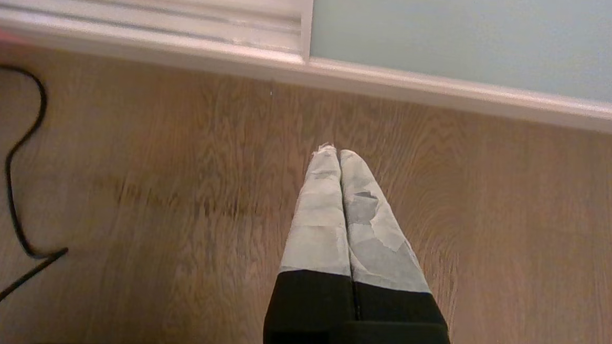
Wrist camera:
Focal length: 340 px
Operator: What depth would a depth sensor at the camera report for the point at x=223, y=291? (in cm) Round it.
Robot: 62 centimetres
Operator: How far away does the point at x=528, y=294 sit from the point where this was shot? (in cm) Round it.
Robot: 64 centimetres
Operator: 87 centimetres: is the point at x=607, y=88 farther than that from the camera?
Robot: no
